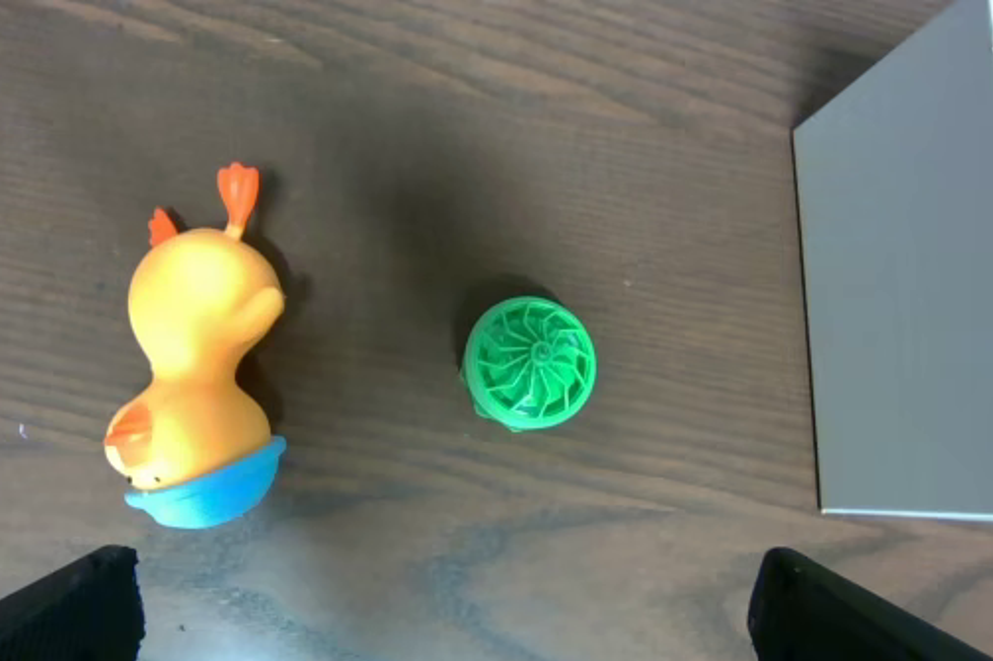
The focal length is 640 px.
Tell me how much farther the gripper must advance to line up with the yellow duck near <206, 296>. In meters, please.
Roughly 0.132 meters.
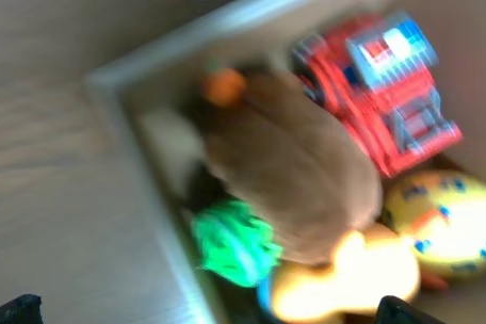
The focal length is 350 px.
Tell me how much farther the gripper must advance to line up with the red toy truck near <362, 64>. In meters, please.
Roughly 0.121 meters.
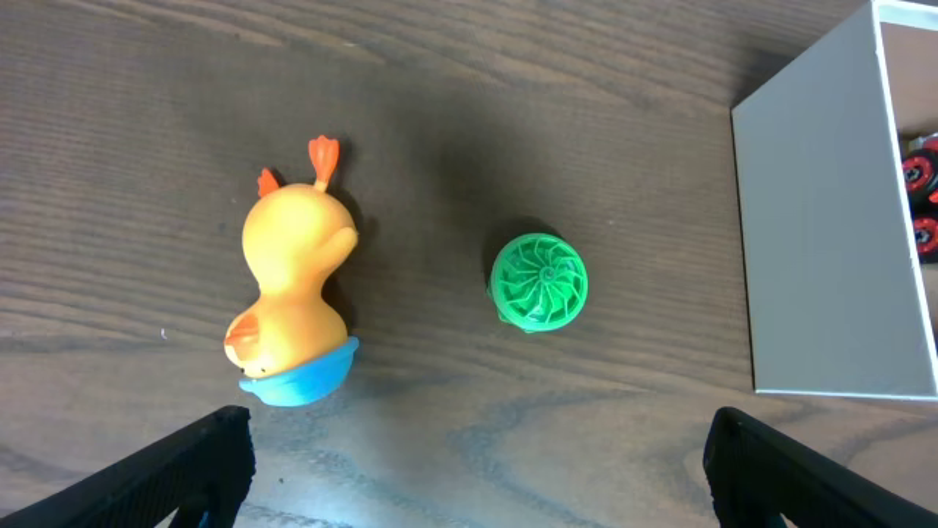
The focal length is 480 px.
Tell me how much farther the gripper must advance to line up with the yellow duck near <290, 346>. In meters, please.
Roughly 0.095 meters.
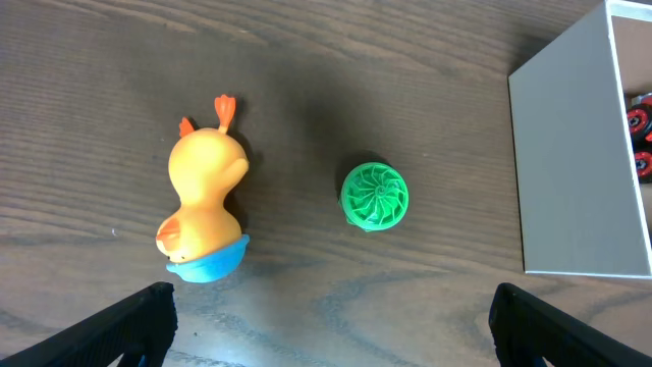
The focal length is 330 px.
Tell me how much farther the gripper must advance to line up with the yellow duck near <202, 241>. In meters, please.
Roughly 0.095 meters.
